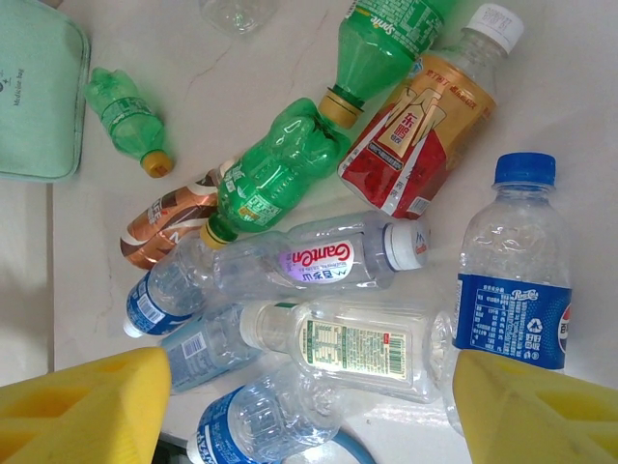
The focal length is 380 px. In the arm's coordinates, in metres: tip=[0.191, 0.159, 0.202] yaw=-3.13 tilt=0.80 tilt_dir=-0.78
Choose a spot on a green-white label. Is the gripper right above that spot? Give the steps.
Green-white label: pixel (357, 343)
Where the gripper would land: (462, 310)
Gap right in the picture ≈ -0.060 m
Gap up in the picture ≈ -0.025 m
Picture right, in the arm's axes = (cos(yaw), sin(yaw)) = (cos(-3.13), sin(-3.13)) = (-1.000, -0.012)
Picture up, in the arm's axes = (-sin(yaw), cos(yaw)) = (0.012, -1.000)
Move = gap right × picture right + gap up × picture up = -0.060 × (-1.000, -0.012) + (-0.025) × (0.012, -1.000) = (0.060, 0.026) m
Goal = tip + move = (0.191, 0.159) + (0.060, 0.026) = (0.251, 0.185) m
Distance to move = √(0.060² + 0.026²) = 0.065 m
Lined up (within 0.02 m)? 0.065 ≥ 0.02, so no
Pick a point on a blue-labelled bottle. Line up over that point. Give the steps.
Blue-labelled bottle: pixel (512, 290)
Where the gripper would land: (462, 310)
Gap right in the picture ≈ 0.026 m
Gap up in the picture ≈ 0.012 m
Picture right, in the arm's axes = (cos(yaw), sin(yaw)) = (cos(-3.13), sin(-3.13)) = (-1.000, -0.012)
Picture up, in the arm's axes = (-sin(yaw), cos(yaw)) = (0.012, -1.000)
Move = gap right × picture right + gap up × picture up = 0.026 × (-1.000, -0.012) + 0.012 × (0.012, -1.000) = (-0.026, -0.012) m
Goal = tip + move = (0.191, 0.159) + (-0.026, -0.012) = (0.165, 0.147) m
Distance to move = √((-0.026)² + (-0.012)²) = 0.029 m
Lined up before moving (within 0.02 m)? 0.029 ≥ 0.02, so no
